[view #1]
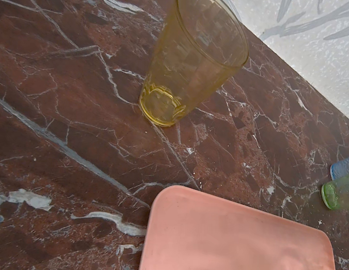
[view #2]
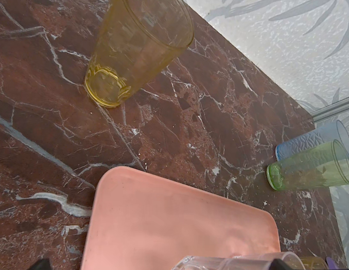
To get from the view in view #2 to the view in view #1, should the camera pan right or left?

Left

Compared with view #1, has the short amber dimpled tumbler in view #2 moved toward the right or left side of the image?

Left

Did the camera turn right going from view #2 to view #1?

No

